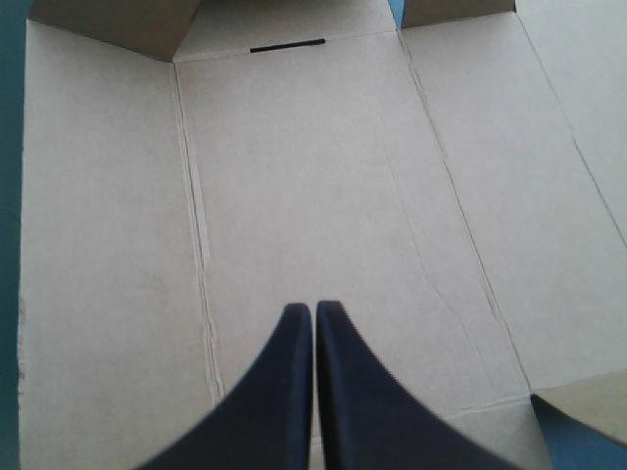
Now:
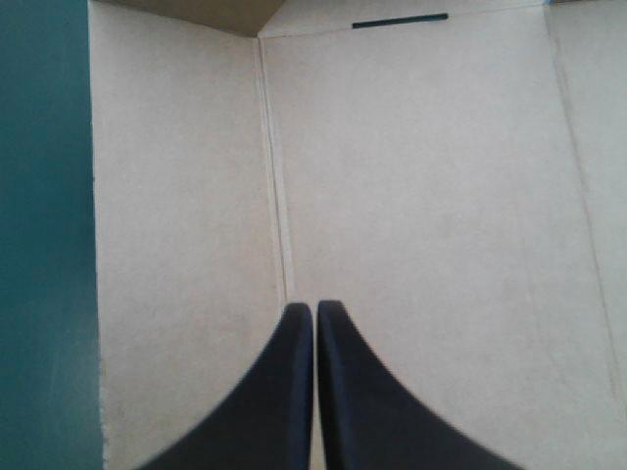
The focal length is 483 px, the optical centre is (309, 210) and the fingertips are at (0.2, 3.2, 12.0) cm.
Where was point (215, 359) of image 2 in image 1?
[134, 312]
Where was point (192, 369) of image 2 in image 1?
[112, 319]
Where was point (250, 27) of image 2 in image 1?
[164, 51]
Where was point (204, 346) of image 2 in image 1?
[124, 300]
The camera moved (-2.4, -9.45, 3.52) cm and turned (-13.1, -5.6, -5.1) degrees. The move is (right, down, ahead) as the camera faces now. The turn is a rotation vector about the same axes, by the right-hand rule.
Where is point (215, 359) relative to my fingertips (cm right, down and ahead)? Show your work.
In image 1: (134, 312)
Lens distortion: small
Without the rotation = (134, 312) rotated by (13.1, 5.6, 5.1) degrees = (185, 186)
Disparity in y = 186 - 359 = -173 px
Pixels from centre = 186 - 210 = -24 px
Depth = (focal length * move down - pixels from centre * move ahead) / disparity = (483 * (-9.45) - (-24) * 3.52) / (-173) = (-4564.35 - (-84.48)) / (-173) = -4479.87 / (-173) = 25.9 cm
Right of the camera = (x - centre x) * depth / focal length = (215 - 309) * 25.9 / 483 = -5.0 cm
Down from the camera = (y - centre y) * depth / focal length = (359 - 210) * 25.9 / 483 = 8.0 cm
From the fingertips = (right, down, depth) - fingertips = (-5.0, 8.0, 25.9) - (0.2, 3.2, 12.0) = (-5.2, 4.8, 13.9) cm
Between the fingers? no
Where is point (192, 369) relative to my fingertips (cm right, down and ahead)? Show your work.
In image 1: (112, 319)
Lens distortion: small
Without the rotation = (112, 319) rotated by (13.1, 5.6, 5.1) degrees = (165, 190)
Disparity in y = 190 - 369 = -179 px
Pixels from centre = 190 - 210 = -20 px
Depth = (focal length * move down - pixels from centre * move ahead) / disparity = (483 * (-9.45) - (-20) * 3.52) / (-179) = (-4564.35 - (-70.4)) / (-179) = -4493.95 / (-179) = 25.1 cm
Right of the camera = (x - centre x) * depth / focal length = (192 - 309) * 25.1 / 483 = -6.1 cm
Down from the camera = (y - centre y) * depth / focal length = (369 - 210) * 25.1 / 483 = 8.3 cm
From the fingertips = (right, down, depth) - fingertips = (-6.1, 8.3, 25.1) - (0.2, 3.2, 12.0) = (-6.3, 5.1, 13.1) cm
Between the fingers? no
